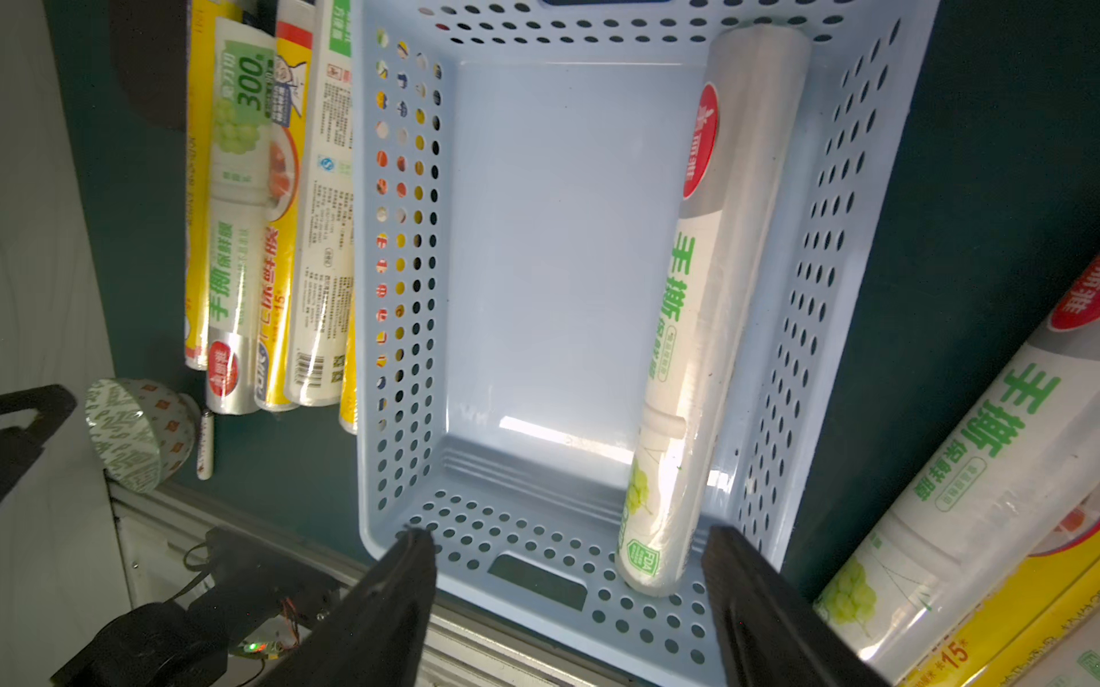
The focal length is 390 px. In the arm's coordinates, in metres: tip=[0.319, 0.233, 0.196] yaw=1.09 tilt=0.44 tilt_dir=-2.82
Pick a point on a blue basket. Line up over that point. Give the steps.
Blue basket: at (529, 204)
Spot straight below the gripper: (643, 389)
Gap right in the image ≈ -0.085 m
Gap up in the image ≈ 0.108 m
Image right, in the arm's axes = (cos(yaw), sin(yaw)) = (cos(1.09), sin(1.09)) = (0.462, 0.887)
Image up, in the arm's axes = (-sin(yaw), cos(yaw)) = (-0.887, 0.462)
Move = gap right × image right + gap up × image up = -0.085 × (0.462, 0.887) + 0.108 × (-0.887, 0.462) = (-0.135, -0.025) m
Goal = tip + move = (0.319, 0.233) + (-0.135, -0.025) = (0.184, 0.208) m
Distance to move = √((-0.135)² + (-0.025)²) = 0.137 m
Lined up before moving (within 0.02 m)? 0.137 ≥ 0.02, so no
